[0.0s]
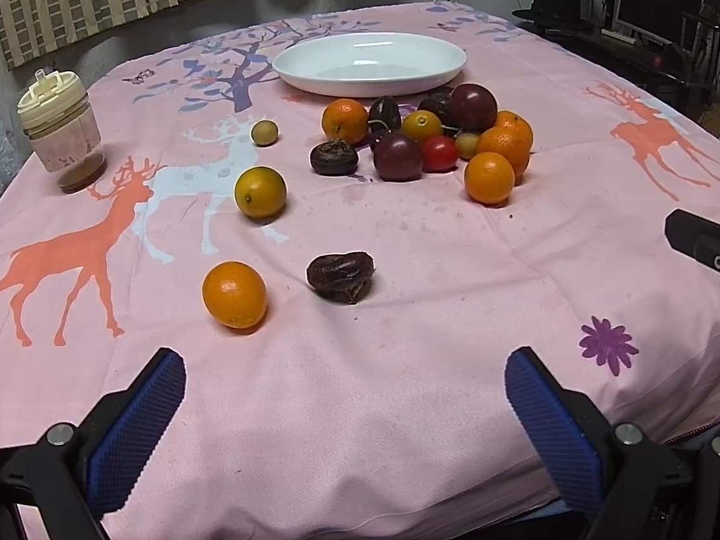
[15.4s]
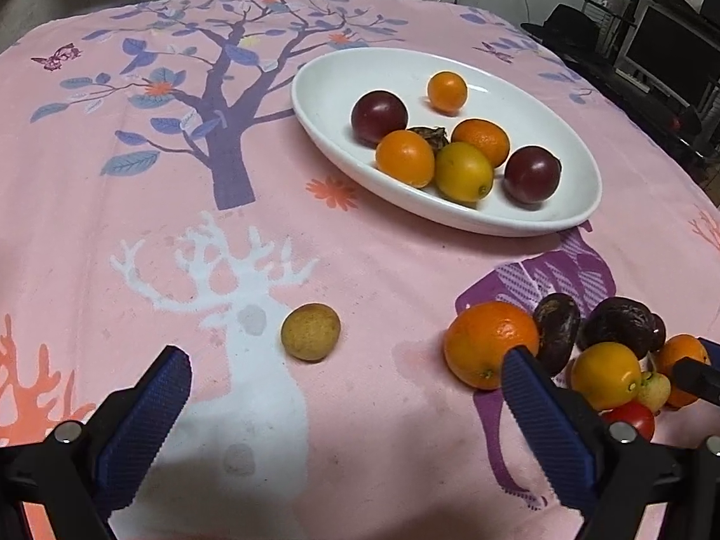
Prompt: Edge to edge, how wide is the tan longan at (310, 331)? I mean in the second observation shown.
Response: Around 0.9 in

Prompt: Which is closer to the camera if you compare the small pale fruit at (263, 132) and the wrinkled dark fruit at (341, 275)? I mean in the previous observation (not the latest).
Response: The wrinkled dark fruit

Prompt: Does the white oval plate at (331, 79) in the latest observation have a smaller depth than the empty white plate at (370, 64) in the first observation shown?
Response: Yes

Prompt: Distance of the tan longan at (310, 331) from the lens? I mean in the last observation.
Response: Around 6.3 in

